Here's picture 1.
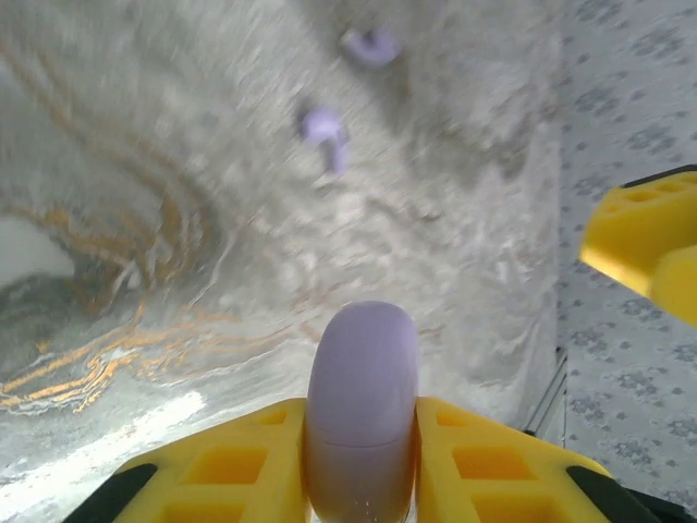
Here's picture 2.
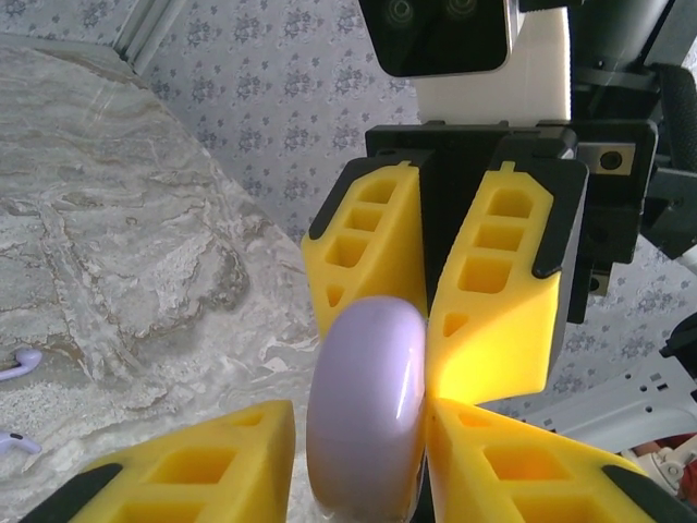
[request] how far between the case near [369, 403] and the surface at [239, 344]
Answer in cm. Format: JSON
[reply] {"estimate_cm": 44.2}
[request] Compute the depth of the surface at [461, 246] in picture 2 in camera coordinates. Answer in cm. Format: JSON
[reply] {"estimate_cm": 10.5}
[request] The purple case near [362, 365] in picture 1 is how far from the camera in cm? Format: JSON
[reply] {"estimate_cm": 7.7}
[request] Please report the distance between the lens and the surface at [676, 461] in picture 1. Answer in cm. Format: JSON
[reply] {"estimate_cm": 61.6}
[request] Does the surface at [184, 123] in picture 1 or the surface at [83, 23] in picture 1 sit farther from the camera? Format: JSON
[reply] {"estimate": "surface at [184, 123] in picture 1"}
